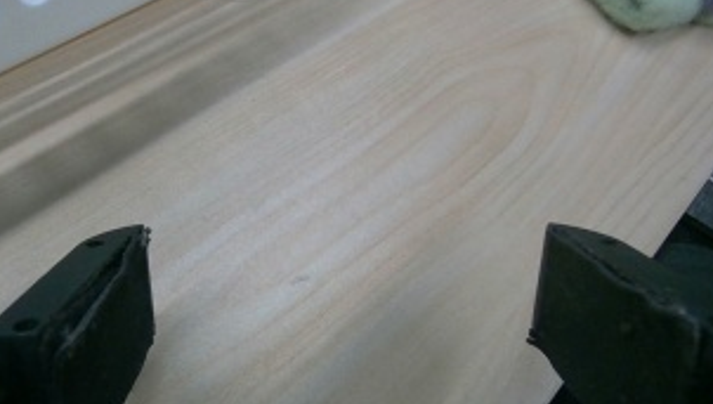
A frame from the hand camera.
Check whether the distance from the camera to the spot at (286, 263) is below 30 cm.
yes
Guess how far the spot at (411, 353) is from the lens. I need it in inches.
roughly 4.5 in
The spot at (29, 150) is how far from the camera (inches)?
roughly 4.8 in
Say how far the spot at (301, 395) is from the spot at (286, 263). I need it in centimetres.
roughly 3.0 cm
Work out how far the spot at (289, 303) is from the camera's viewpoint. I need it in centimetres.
roughly 11.4 cm
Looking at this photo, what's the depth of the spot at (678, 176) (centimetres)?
roughly 15.0 cm
